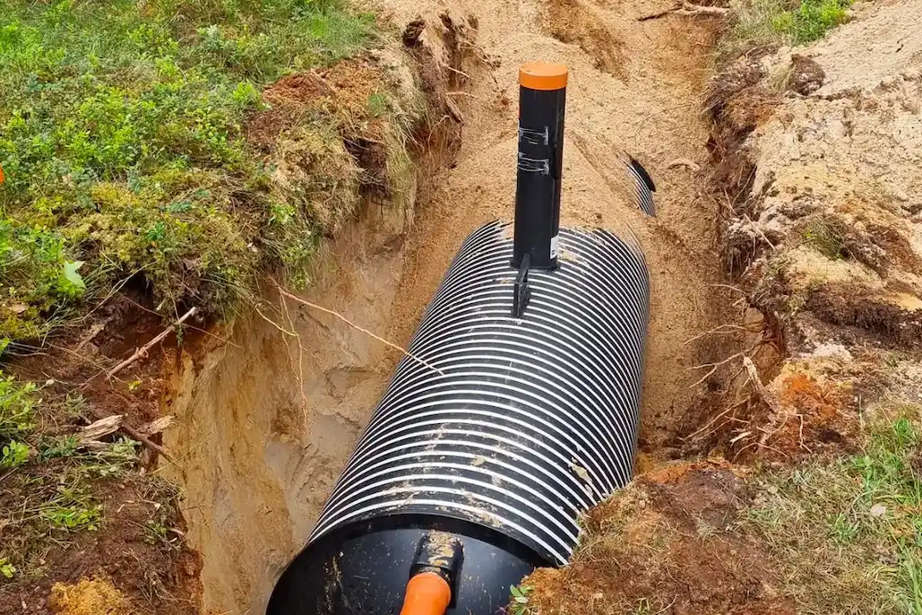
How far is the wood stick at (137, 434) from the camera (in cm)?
276.2
